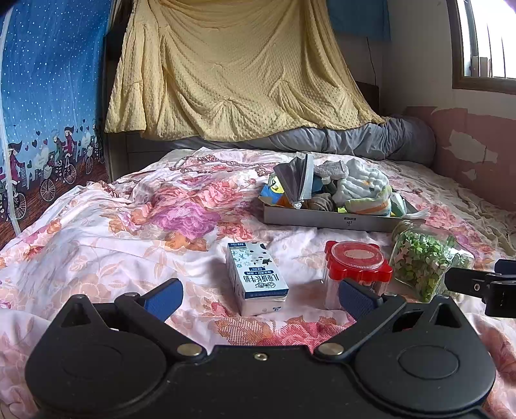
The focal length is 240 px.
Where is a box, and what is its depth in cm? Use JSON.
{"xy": [260, 288], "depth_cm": 26.0}
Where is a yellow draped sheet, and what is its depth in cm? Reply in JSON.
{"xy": [221, 70], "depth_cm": 127.2}
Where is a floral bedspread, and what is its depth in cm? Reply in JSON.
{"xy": [167, 220], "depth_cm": 40.4}
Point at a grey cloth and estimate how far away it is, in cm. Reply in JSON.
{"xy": [405, 139], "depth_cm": 117.4}
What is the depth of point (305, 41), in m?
1.310
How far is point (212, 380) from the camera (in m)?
0.049
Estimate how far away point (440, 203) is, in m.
0.595
